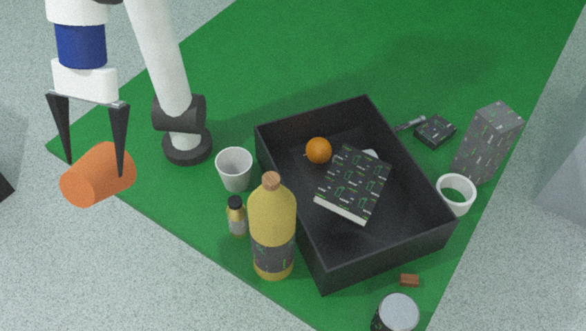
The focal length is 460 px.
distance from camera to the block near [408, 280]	0.96 m
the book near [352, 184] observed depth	1.00 m
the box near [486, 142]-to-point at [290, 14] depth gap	0.55 m
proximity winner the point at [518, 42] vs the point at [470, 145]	The point at [470, 145]
